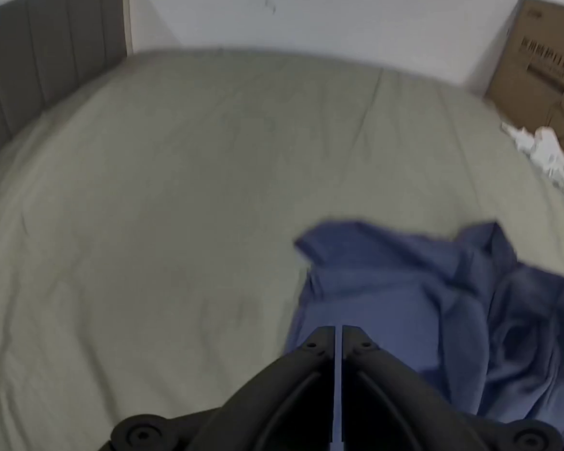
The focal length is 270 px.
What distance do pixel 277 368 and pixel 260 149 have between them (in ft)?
1.20

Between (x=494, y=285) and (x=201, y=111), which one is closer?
(x=494, y=285)

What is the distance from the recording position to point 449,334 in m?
0.20

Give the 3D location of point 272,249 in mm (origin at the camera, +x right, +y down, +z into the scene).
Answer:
(-10, 25, 288)

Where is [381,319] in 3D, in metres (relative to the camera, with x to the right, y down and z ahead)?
(0.087, 0.086, 0.227)

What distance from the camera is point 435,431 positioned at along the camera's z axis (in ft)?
0.14

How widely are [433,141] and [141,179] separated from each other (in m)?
0.52

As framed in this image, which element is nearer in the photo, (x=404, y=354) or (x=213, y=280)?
(x=404, y=354)

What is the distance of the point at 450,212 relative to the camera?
13.21 inches

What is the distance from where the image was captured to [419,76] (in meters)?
0.81

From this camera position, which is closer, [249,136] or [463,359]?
[463,359]

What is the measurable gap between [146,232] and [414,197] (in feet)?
1.15

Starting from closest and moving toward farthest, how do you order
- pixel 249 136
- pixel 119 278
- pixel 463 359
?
pixel 463 359
pixel 119 278
pixel 249 136

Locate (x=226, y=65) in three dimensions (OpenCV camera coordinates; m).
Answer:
(-0.182, -0.458, 0.708)

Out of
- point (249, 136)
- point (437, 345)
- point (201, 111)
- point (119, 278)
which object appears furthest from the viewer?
point (201, 111)

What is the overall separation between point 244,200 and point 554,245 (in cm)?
49.2

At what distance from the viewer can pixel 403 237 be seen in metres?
0.27

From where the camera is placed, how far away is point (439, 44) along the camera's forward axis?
0.76 m

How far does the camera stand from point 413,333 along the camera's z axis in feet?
0.70

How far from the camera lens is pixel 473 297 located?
0.21 m

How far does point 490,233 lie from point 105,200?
1.650 feet

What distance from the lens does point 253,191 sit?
347 millimetres

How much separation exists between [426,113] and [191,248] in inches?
23.73
